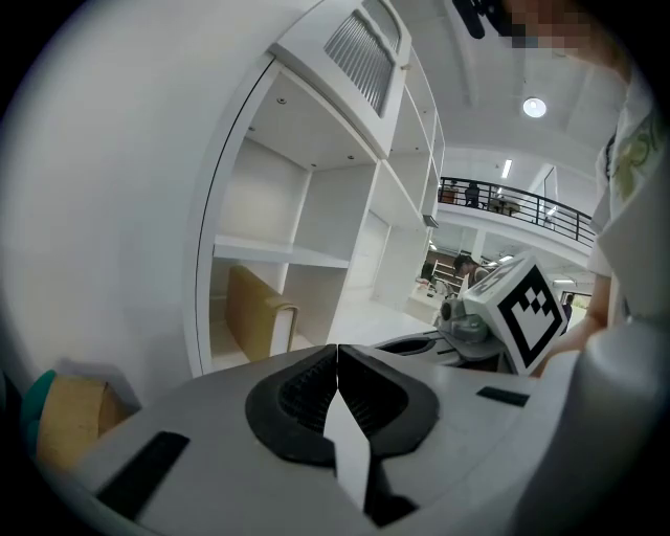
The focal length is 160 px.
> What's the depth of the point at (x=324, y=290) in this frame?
38.5 centimeters
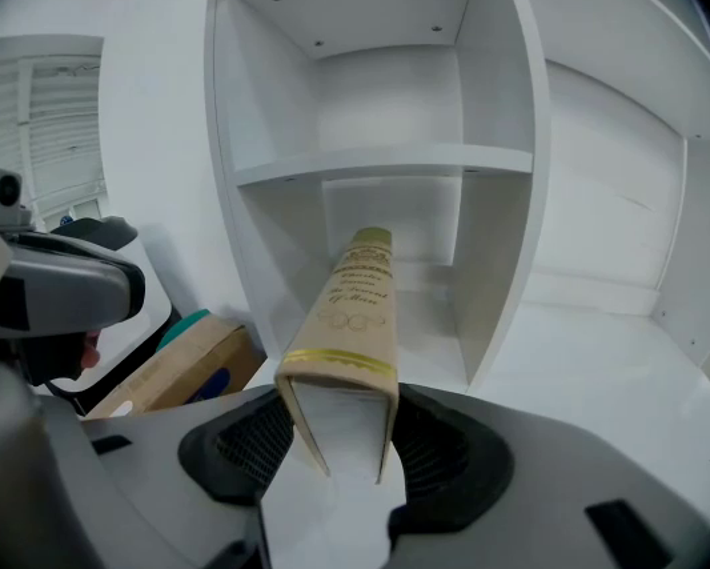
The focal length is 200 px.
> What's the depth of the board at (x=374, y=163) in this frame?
13.7 centimeters
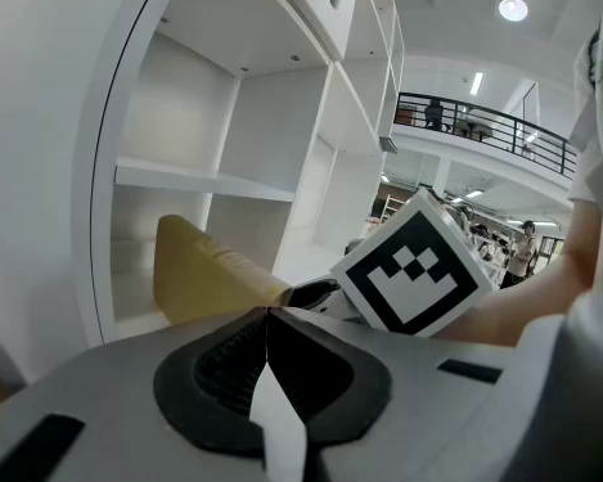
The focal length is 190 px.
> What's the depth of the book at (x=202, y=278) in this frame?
21.4 centimeters
